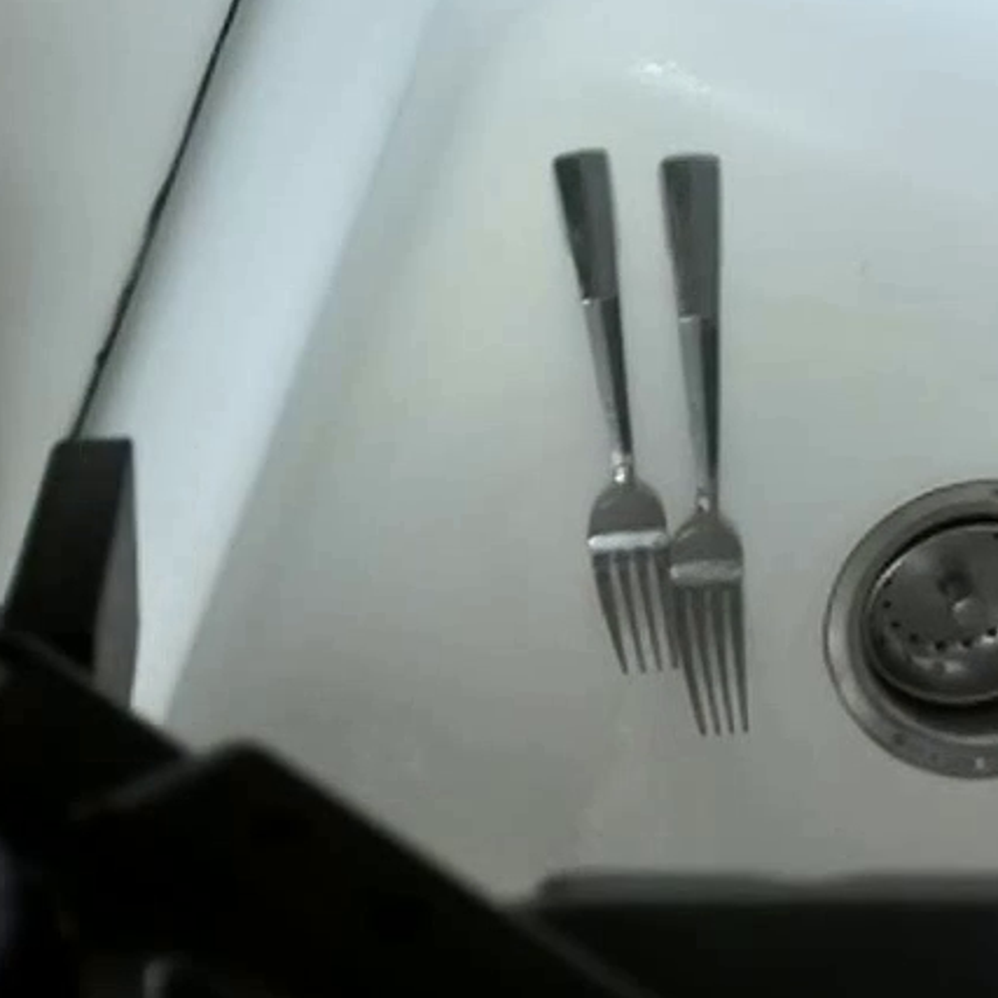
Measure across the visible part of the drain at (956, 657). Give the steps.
True size ≈ 11.1 cm
Edges: (926, 493), (979, 775)
Size in the image = √((979 − 926)² + (775 − 493)²) = 287 px
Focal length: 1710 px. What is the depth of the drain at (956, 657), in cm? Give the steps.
Depth = focal length × true size ÷ size in the image = 1710 × 11.1 ÷ 287 = 66.1 cm
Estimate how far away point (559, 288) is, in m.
0.60
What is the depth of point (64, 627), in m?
0.12
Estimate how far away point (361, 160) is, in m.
0.41
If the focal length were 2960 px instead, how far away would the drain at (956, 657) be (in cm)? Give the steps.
Depth = focal length × true size ÷ size in the image = 2960 × 11.1 ÷ 287 = 114.5 cm
